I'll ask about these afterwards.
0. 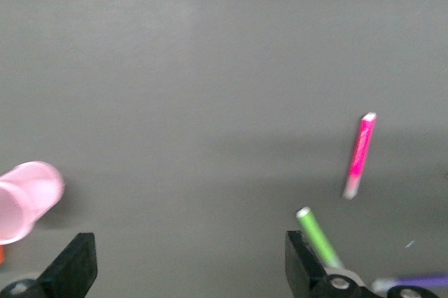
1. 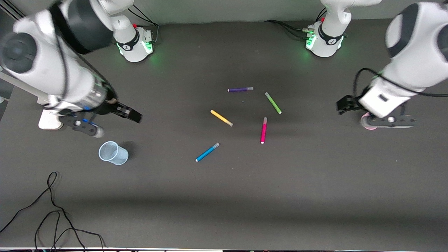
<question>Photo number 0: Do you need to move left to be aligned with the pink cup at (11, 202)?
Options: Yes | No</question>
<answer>Yes</answer>
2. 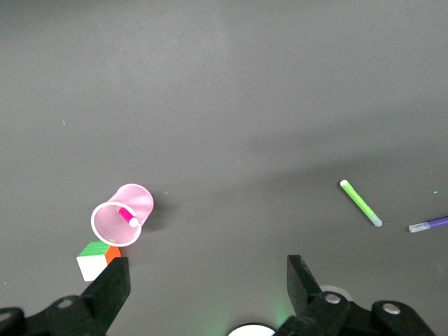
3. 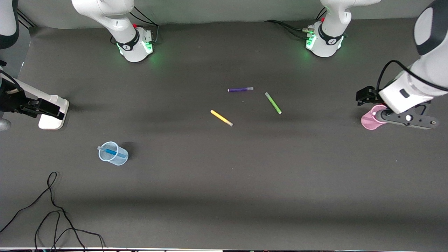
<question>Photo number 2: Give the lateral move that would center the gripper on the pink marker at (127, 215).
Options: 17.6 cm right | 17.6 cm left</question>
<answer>17.6 cm left</answer>
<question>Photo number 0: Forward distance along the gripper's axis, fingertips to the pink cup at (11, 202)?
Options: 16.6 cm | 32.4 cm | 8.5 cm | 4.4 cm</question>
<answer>32.4 cm</answer>
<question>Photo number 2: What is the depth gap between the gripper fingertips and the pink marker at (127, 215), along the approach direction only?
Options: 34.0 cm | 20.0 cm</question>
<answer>34.0 cm</answer>
